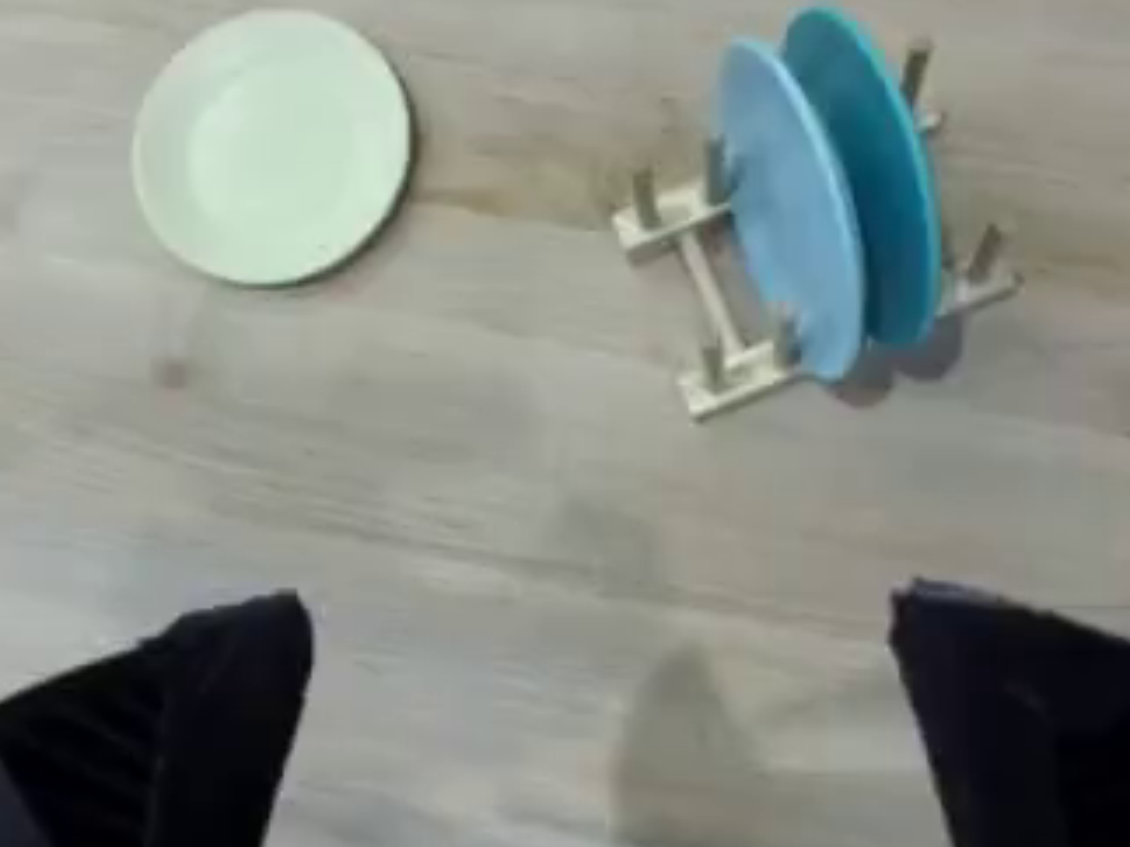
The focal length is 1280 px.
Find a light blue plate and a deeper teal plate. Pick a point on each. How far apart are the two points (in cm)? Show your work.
Light blue plate: pixel (792, 190), depth: about 40.4 cm
Deeper teal plate: pixel (837, 68), depth: about 39.1 cm
Difference across the image: about 3.6 cm
Depth difference = 40.4 - 39.1 = 1.3 cm
Total distance = sqrt(difference across the image^2 + depth difference^2) = sqrt(3.6^2 + 1.3^2) = 3.8 cm
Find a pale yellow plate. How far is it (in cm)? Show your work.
Location: (278, 124)
Opposite edges: (134, 148), (411, 148)
Span in pixels = 411 - 134 = 277 px
True span: about 11.5 cm
Distance = focal length * true span / span in pixels = 1280 * 11.5 / 277 = 53.1 cm
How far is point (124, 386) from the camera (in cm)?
51.4
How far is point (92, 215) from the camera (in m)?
0.526
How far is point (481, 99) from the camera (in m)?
0.511
